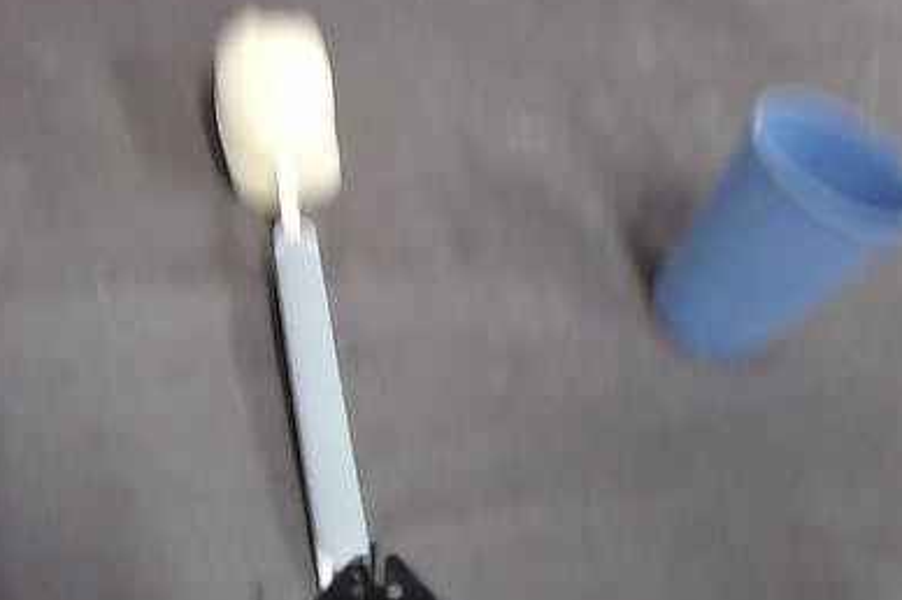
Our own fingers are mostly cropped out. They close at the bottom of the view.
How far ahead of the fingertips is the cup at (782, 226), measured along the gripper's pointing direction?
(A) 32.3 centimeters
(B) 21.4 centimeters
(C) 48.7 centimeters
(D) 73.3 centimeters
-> (A)
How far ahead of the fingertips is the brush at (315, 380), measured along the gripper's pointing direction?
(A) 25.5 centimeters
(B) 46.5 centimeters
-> (A)
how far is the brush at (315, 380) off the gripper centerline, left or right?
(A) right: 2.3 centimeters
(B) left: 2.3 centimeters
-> (B)
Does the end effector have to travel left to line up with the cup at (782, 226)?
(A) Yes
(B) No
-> (B)
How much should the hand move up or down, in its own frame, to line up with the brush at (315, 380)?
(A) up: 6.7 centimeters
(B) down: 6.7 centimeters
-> (B)
